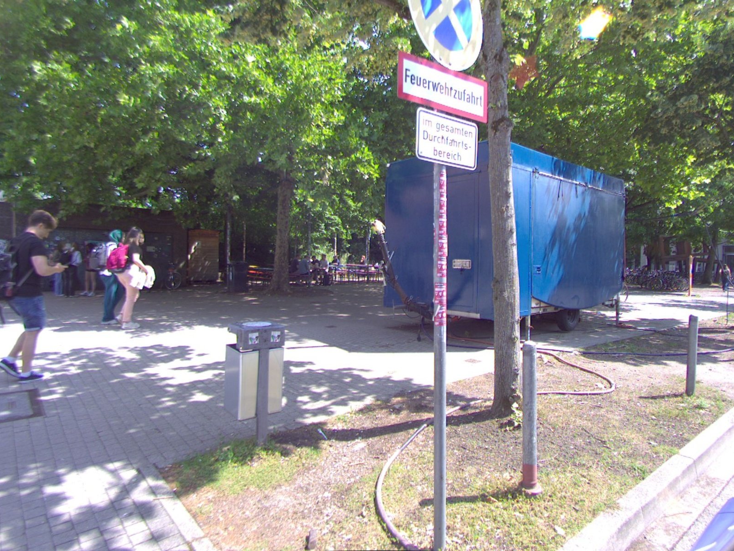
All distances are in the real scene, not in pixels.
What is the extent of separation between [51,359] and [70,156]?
28.9ft

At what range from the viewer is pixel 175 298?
555 inches

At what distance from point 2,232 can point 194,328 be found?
14.7 metres

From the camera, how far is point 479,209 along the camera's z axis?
6767mm

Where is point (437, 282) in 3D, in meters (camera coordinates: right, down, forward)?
(1.17, 0.11, 7.45)

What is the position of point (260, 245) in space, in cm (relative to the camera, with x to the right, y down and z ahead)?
(-622, -168, 2682)

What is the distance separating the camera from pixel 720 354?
6.90 meters

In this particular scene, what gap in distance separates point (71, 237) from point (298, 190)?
13133mm

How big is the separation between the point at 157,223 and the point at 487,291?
53.2ft

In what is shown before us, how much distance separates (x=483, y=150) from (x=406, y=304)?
5.10 metres

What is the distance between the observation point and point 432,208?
7.54 m

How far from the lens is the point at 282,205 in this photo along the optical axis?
16.1 m

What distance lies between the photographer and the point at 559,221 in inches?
299

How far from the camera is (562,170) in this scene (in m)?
7.64

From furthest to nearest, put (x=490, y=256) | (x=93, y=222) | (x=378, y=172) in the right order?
(x=93, y=222) → (x=378, y=172) → (x=490, y=256)

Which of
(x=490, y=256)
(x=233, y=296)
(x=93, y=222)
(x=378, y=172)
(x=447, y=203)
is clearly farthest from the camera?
(x=93, y=222)

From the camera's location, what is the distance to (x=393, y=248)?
8277 mm

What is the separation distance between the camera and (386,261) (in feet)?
22.4

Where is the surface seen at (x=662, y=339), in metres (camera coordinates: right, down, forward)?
(5.32, 1.11, 8.03)

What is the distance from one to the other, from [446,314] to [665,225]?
4413 cm

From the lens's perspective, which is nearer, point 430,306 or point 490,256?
point 490,256

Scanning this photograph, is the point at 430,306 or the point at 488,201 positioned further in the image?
the point at 430,306

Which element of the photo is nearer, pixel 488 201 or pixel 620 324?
pixel 488 201
